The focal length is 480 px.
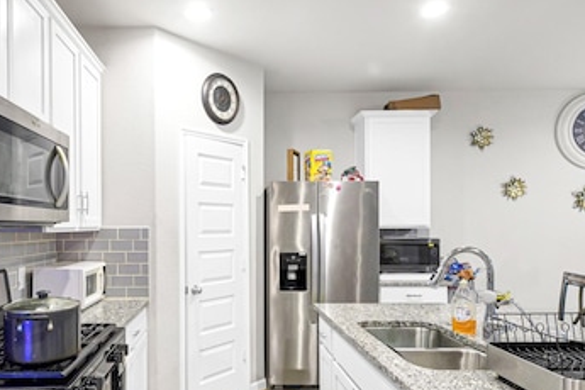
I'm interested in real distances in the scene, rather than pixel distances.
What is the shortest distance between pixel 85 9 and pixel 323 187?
83.2 inches

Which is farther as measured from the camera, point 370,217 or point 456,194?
point 456,194

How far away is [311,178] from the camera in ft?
13.6

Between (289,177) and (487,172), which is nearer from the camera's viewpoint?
(289,177)

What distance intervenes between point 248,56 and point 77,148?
1751mm

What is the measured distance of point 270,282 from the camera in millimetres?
3777

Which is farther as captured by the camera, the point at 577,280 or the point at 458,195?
the point at 458,195

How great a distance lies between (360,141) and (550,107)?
6.42ft

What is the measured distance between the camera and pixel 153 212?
116 inches

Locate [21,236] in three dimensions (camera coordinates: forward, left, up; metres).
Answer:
(2.28, 1.42, -0.21)

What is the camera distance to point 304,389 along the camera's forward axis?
3.80 meters

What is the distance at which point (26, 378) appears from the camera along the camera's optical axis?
1209 millimetres

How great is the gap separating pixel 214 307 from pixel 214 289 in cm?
14

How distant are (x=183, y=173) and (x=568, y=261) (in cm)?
400

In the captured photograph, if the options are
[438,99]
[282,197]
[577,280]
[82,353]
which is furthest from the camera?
[438,99]

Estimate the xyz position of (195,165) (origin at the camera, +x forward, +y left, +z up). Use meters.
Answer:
(3.25, 0.68, 0.20)

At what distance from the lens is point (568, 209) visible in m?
5.15

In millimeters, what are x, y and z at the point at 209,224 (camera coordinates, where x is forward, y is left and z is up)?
(3338, 608, -217)

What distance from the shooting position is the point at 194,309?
317 cm

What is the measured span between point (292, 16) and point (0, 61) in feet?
6.34

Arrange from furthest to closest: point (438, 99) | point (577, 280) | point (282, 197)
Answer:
point (438, 99)
point (282, 197)
point (577, 280)

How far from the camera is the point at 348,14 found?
312 centimetres

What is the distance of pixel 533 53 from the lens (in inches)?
160
